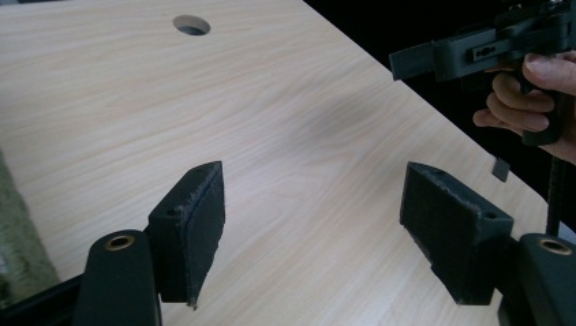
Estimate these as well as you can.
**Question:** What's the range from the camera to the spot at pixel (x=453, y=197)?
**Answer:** Approximately 7.5cm.

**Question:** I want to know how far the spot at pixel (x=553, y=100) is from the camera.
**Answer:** Its depth is about 23.7cm.

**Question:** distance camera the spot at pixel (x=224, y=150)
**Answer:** About 30.4cm.

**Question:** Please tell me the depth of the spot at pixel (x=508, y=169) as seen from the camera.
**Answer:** It's about 44.3cm away.

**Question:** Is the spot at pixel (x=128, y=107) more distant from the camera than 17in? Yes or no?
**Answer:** no

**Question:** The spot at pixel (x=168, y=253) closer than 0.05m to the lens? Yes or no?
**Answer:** no

